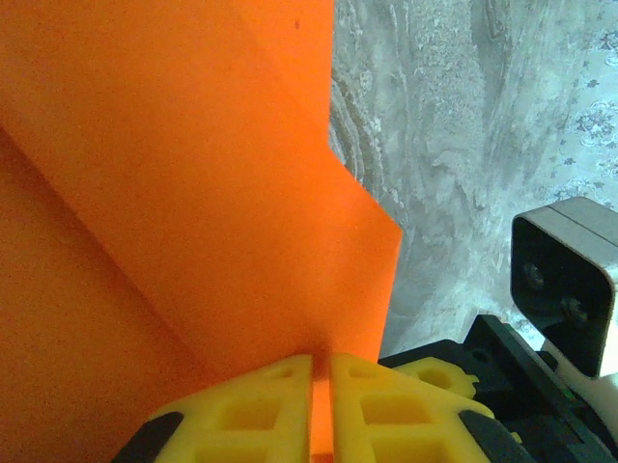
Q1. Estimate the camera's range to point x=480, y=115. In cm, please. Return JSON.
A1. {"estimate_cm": 20.2}

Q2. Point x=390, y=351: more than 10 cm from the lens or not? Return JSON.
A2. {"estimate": true}

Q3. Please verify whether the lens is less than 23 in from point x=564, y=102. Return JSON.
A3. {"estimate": true}

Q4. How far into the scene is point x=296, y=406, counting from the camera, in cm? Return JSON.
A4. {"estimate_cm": 6.5}

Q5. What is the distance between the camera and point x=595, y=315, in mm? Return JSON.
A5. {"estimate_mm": 103}

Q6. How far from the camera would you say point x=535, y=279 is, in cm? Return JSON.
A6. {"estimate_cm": 12.5}

